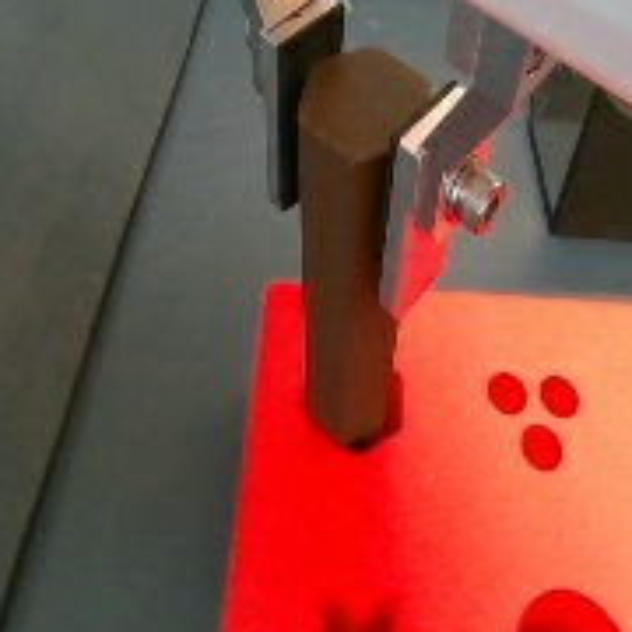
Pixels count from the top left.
Question: Estimate how far from the lens the spot at pixel [180, 496] is.
Answer: 24.4 cm

Question: need distance the spot at pixel [180, 496] to the spot at pixel [570, 380]
Answer: 16.8 cm

Question: Tell me the distance between the camera and the spot at pixel [630, 117].
Answer: 27.6 cm

Question: Is the spot at pixel [447, 201] or is the spot at pixel [279, 507] the farther one from the camera?
Answer: the spot at pixel [279, 507]

Question: What is the Euclidean distance between the spot at pixel [630, 117] and the spot at pixel [377, 289]?
Answer: 20.4 cm

Question: Please tell me the depth of the spot at pixel [377, 289] as seen from the camera.
Answer: 14.7 cm

